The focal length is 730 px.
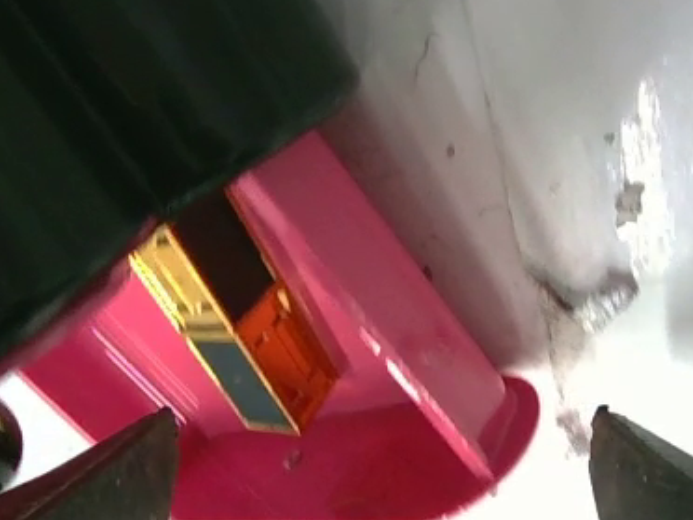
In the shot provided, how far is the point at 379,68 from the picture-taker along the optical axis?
0.160 meters

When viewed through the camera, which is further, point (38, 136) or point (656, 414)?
point (656, 414)

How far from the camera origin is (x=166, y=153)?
0.119m

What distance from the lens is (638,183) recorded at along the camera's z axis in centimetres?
14.0

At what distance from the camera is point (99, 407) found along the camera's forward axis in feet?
0.887

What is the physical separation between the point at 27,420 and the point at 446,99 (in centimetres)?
36.0

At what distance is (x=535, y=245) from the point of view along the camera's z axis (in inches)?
6.35

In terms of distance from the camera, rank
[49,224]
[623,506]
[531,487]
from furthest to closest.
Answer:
[531,487] > [623,506] > [49,224]

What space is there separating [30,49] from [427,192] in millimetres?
90

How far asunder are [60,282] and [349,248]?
63mm

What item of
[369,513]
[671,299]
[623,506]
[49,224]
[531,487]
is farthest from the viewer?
[531,487]

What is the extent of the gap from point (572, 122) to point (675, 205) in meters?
0.026

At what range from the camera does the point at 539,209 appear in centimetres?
15.6

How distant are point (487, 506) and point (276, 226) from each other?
13.4 centimetres

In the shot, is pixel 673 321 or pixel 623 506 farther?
pixel 673 321

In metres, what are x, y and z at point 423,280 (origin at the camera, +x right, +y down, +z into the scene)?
(0.018, 0.005, 0.167)

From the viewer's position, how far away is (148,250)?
18.4 centimetres

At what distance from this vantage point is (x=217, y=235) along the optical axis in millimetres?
185

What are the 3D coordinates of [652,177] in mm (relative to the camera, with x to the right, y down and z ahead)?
(59, -16, 138)

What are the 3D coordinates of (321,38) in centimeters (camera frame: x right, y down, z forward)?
(-0.4, -4.1, 14.0)

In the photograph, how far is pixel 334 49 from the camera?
0.142 m

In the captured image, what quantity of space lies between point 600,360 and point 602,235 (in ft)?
0.113
